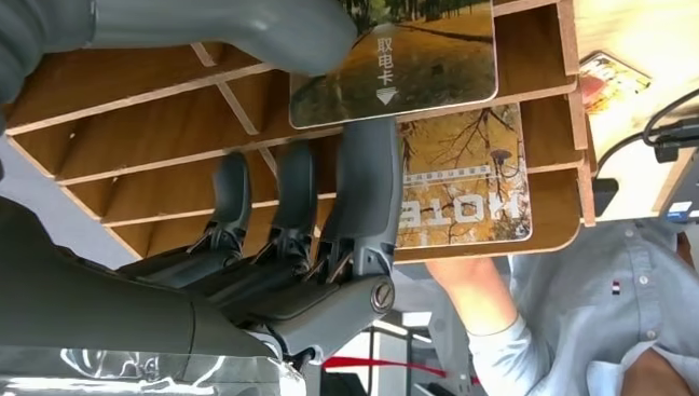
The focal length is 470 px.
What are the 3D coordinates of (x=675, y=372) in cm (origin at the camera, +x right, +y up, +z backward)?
(43.7, -23.5, -58.6)

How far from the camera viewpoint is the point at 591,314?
619mm

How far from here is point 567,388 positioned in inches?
22.96

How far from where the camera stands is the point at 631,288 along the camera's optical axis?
632mm

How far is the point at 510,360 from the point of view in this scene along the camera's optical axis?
56.7cm

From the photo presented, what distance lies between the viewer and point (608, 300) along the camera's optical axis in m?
0.63

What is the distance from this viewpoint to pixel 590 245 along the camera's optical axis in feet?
2.27

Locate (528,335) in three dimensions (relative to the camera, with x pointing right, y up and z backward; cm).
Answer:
(23.2, -17.8, -58.6)

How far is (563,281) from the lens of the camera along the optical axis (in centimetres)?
67.2

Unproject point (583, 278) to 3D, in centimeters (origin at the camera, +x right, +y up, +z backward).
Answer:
(34.2, -11.8, -65.3)

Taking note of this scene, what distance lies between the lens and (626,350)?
1.975 ft

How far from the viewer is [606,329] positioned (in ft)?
2.01
